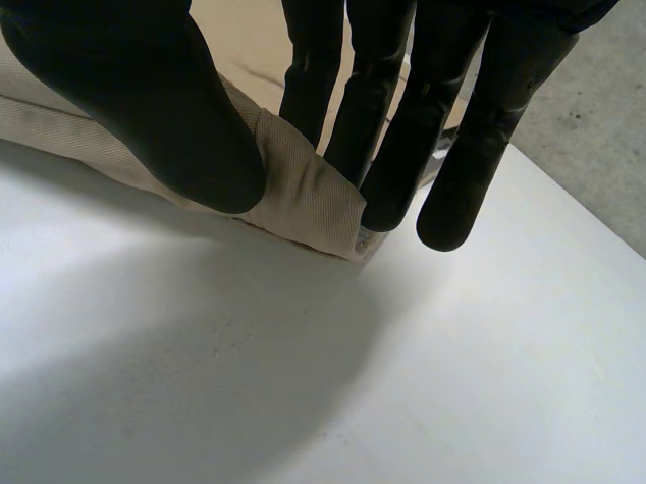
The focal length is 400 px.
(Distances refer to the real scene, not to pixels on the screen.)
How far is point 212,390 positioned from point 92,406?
32 millimetres

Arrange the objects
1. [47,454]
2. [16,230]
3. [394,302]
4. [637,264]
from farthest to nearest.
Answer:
[637,264], [394,302], [16,230], [47,454]

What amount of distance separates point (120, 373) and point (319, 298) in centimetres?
7.8

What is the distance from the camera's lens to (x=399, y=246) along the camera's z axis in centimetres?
22.3

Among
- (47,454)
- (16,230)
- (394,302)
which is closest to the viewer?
(47,454)

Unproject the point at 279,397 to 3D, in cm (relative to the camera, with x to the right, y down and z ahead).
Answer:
(-1.4, 5.1, 13.0)

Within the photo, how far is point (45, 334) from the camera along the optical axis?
0.358 ft

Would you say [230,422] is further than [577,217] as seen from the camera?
No

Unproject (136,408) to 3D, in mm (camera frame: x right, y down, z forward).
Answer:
(-51, 45, 109)

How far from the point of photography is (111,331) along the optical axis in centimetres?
11.8

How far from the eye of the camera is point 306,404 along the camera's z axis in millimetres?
133

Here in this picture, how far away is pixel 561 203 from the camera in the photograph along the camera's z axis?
1.581 ft

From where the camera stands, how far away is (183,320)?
13.1cm

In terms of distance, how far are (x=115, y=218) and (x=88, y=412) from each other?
6.8cm

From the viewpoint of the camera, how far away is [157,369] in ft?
0.385

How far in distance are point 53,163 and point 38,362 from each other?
0.254 ft

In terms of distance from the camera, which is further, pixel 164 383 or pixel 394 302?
pixel 394 302

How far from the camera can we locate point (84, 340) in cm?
11.3

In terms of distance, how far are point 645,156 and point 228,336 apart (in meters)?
0.575

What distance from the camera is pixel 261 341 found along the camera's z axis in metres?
0.139

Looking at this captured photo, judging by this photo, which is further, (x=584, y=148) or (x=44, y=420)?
(x=584, y=148)

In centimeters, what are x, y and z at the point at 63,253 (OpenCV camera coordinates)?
(-8.3, 0.4, 12.7)

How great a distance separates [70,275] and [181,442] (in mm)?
61
